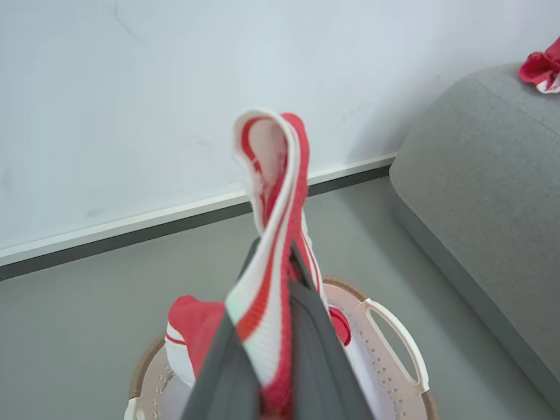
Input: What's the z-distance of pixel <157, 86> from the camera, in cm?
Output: Pixel <157, 86> sits about 37.2 centimeters away.
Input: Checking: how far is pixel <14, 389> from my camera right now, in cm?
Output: Somewhere near 36.5 centimeters.
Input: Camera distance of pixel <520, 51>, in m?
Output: 0.642 meters.
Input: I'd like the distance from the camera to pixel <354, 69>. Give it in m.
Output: The depth is 0.491 meters.
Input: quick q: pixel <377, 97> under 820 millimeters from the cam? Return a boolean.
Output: True
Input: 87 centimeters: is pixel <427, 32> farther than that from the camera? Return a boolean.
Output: False
